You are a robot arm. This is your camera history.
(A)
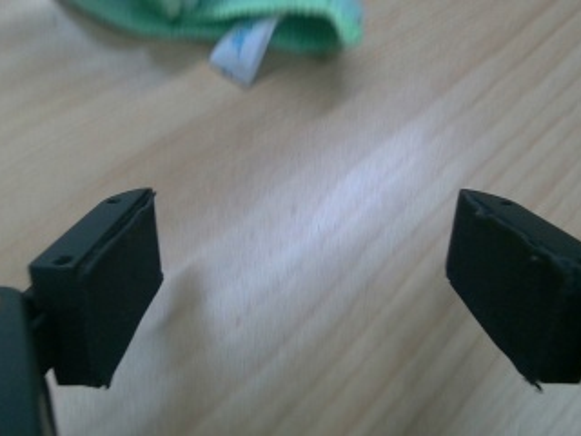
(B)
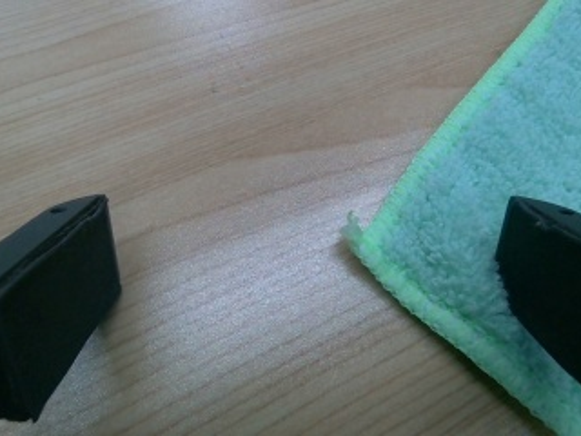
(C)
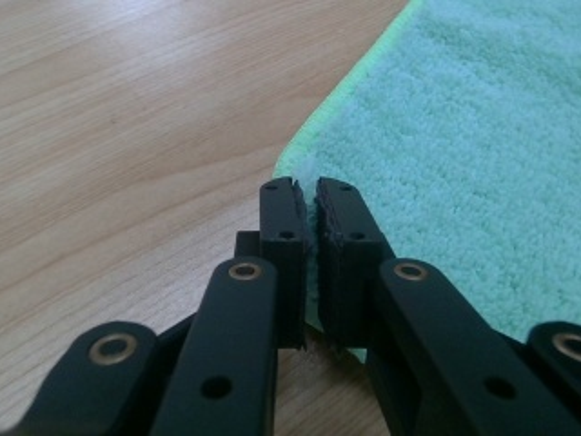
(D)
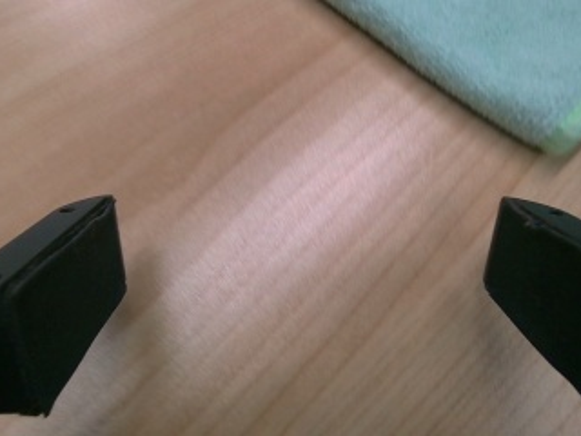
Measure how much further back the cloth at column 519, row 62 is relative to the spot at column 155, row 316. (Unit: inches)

1.3 inches.

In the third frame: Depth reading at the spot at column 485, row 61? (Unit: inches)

Roughly 5.6 inches from the viewpoint.

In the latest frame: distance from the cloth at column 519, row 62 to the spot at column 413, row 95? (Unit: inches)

Estimated: 1.5 inches.

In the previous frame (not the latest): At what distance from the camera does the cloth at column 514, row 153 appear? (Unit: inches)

About 4.7 inches from the camera.

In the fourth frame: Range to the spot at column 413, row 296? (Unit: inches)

About 4.2 inches from the camera.

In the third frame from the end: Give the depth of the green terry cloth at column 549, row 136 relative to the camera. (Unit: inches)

It's about 4.1 inches away.

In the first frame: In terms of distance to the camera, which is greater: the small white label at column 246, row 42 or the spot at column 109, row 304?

It would be the small white label at column 246, row 42.

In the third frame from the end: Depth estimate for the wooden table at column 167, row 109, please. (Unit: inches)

The camera is 4.6 inches from the wooden table at column 167, row 109.

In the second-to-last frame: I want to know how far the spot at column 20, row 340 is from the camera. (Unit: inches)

The camera is 3.9 inches from the spot at column 20, row 340.

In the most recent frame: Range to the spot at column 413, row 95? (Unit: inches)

Somewhere near 5.2 inches.

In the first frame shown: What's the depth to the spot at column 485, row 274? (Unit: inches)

About 3.5 inches from the camera.

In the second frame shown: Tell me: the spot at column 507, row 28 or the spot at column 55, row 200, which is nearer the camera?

The spot at column 55, row 200 is closest.

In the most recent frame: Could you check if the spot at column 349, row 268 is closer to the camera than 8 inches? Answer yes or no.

Yes.

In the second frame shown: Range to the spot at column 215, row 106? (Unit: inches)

Close to 4.6 inches.

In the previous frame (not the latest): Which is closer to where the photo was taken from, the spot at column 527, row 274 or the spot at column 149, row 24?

The spot at column 527, row 274 is in front.

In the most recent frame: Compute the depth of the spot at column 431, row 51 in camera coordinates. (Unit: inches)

About 5.2 inches.

